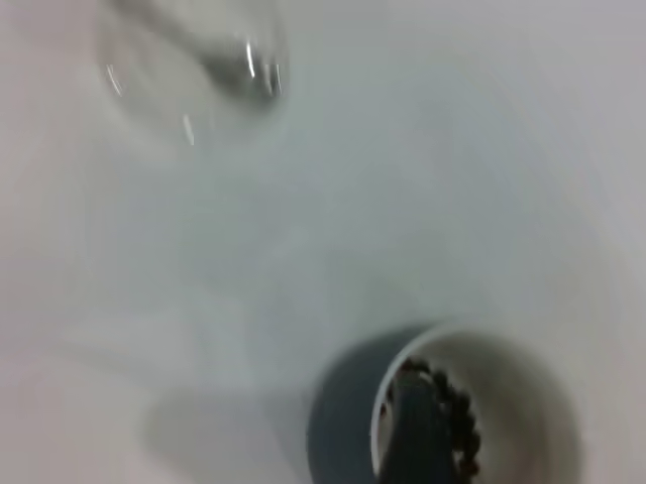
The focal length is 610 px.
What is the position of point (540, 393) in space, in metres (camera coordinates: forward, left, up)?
(0.233, -0.084, -0.055)

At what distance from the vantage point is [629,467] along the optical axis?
321 mm

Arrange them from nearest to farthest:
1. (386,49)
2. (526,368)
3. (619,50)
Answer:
(526,368)
(386,49)
(619,50)

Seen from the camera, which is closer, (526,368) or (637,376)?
(526,368)

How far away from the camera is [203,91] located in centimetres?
32.3

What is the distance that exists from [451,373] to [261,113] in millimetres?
165

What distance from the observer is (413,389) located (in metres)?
0.115

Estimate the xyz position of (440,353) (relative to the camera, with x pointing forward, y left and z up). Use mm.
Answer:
(259, -52, -45)

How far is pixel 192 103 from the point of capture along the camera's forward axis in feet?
1.051

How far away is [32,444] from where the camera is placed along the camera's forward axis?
0.270 metres

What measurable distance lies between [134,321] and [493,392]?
0.532 ft

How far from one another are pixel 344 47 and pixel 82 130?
0.491ft

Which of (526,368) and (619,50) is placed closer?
(526,368)

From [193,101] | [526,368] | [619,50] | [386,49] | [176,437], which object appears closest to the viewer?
[526,368]

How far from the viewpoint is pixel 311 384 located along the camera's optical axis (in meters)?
0.299

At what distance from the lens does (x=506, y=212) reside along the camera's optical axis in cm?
34.3

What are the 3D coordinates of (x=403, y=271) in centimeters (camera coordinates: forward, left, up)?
(32.2, -4.5, -1.3)

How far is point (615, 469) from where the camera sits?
319 millimetres

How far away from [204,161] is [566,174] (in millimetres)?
206

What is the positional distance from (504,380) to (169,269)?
15.9 cm

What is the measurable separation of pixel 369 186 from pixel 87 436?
183mm

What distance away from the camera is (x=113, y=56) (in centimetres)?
31.7

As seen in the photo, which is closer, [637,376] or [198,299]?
[198,299]
